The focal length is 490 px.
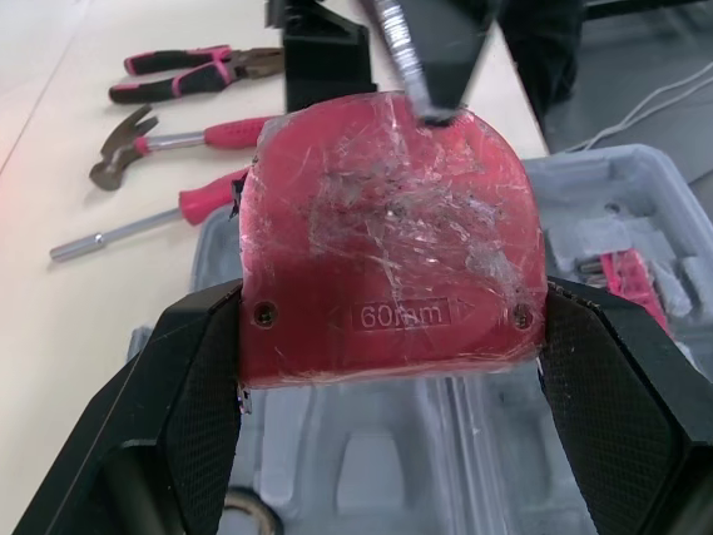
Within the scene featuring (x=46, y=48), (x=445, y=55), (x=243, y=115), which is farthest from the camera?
(x=46, y=48)

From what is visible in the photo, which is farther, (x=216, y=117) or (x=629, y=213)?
(x=216, y=117)

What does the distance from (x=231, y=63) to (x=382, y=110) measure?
1.053ft

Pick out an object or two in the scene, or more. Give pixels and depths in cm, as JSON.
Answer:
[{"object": "red tape measure", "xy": [382, 242], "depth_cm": 9.0}, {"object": "pink-handled driver", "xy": [144, 224], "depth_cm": 29.8}, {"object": "pliers", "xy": [196, 73], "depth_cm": 36.8}, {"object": "hammer", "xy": [183, 143], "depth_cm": 33.5}]

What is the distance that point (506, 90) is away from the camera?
0.322m

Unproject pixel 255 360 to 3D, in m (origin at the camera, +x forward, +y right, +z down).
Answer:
(0.088, -0.018, 0.016)

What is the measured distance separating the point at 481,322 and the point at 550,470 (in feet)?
0.423

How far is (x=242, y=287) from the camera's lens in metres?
0.092

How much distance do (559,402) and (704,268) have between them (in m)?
0.172

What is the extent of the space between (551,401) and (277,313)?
0.055 m

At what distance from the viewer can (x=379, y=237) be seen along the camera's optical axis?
0.091 meters

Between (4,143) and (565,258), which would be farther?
(4,143)

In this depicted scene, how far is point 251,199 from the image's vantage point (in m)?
0.094

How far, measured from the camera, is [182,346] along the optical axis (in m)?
0.072

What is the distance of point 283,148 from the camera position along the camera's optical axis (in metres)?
0.095

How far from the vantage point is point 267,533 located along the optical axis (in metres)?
0.187

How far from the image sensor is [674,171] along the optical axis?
0.245 metres

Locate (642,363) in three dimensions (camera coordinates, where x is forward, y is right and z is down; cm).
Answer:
(6.6, 3.8, 1.3)
